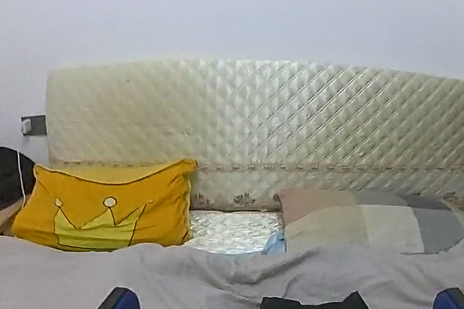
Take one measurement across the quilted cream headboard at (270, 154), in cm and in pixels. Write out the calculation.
Physical span ≈ 48.1 cm
Endpoints: (270, 61), (270, 208)
Span in pixels = 208 - 61 = 147 px
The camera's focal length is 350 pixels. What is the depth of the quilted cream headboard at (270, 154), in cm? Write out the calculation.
Depth = focal length × physical span / span in pixels = 350 × 48.1 / 147 = 114.5 cm
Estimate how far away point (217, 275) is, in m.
0.701
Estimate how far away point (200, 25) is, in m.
1.022
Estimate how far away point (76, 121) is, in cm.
101.1
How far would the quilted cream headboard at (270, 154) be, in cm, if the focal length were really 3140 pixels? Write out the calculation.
Depth = focal length × physical span / span in pixels = 3140 × 48.1 / 147 = 1027.4 cm
